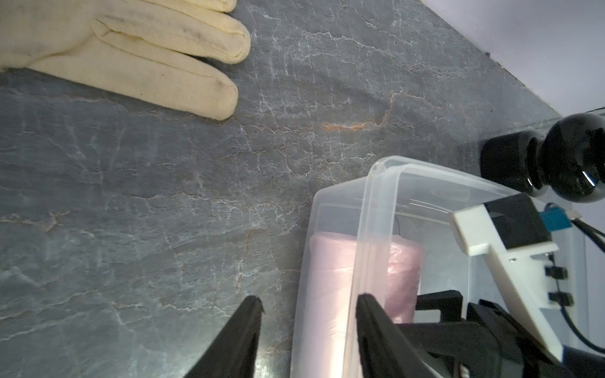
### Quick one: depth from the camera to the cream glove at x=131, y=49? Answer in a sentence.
The distance between the camera and the cream glove at x=131, y=49 comes out to 0.129 m.

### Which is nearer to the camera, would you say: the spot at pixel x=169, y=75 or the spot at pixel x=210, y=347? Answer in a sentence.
Looking at the spot at pixel x=169, y=75 and the spot at pixel x=210, y=347, what sits nearer the lens is the spot at pixel x=210, y=347.

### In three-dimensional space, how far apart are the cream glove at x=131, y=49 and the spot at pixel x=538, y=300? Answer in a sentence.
The actual distance between the cream glove at x=131, y=49 and the spot at pixel x=538, y=300 is close to 0.284 m.

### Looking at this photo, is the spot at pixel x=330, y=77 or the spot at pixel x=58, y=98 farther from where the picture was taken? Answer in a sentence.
Checking the spot at pixel x=330, y=77 against the spot at pixel x=58, y=98, the farther from the camera turns out to be the spot at pixel x=330, y=77.

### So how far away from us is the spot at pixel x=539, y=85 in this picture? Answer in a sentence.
The z-distance from the camera to the spot at pixel x=539, y=85 is 0.444 m.

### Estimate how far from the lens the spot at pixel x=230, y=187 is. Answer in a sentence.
From the viewpoint of this photo, the spot at pixel x=230, y=187 is 0.159 m away.

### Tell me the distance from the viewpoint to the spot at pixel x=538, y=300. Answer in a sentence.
The distance between the lens and the spot at pixel x=538, y=300 is 0.126 m.

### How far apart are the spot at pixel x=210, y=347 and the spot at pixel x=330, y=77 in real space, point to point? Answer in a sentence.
The Euclidean distance from the spot at pixel x=210, y=347 to the spot at pixel x=330, y=77 measures 0.208 m.

